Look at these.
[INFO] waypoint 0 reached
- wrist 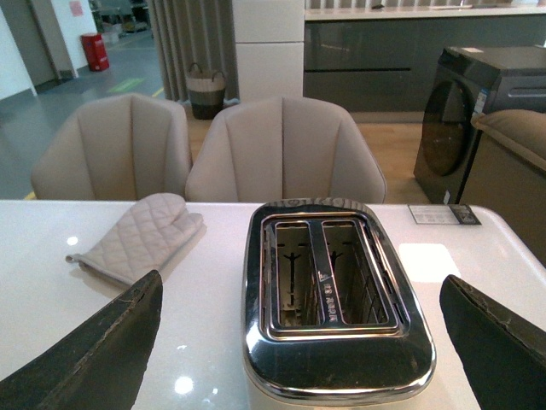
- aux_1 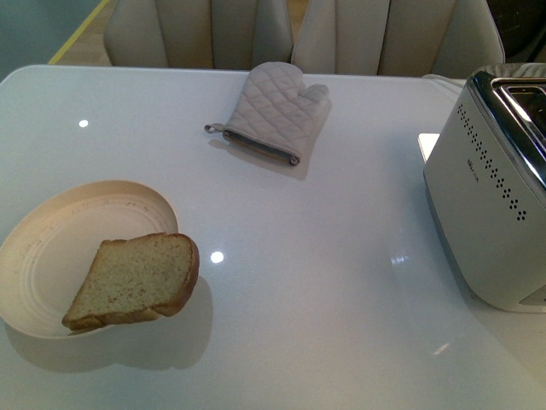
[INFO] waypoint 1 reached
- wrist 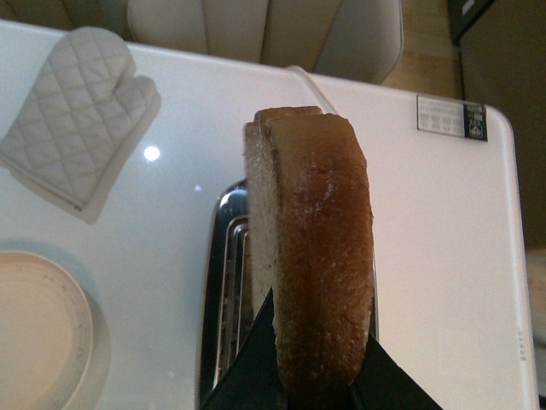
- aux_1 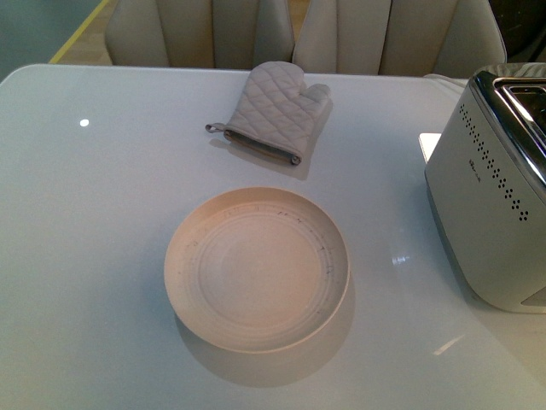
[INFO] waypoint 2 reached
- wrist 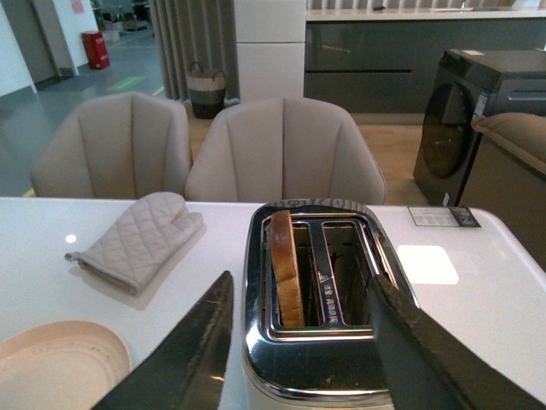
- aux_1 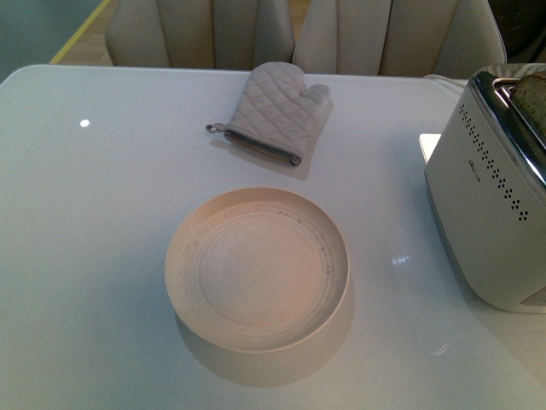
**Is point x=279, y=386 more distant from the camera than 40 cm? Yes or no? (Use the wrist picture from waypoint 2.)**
no

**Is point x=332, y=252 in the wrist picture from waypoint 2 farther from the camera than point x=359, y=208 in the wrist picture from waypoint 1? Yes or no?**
yes

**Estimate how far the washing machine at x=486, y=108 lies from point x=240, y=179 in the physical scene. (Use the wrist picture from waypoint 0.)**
132.6 cm

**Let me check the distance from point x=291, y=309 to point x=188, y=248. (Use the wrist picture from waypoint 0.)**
29.0 cm

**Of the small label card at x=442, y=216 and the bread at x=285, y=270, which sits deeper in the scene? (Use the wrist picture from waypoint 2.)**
the small label card

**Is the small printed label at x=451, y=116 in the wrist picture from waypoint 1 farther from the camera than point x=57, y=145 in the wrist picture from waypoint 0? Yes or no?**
no

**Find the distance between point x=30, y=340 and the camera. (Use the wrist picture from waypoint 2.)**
45.9 cm

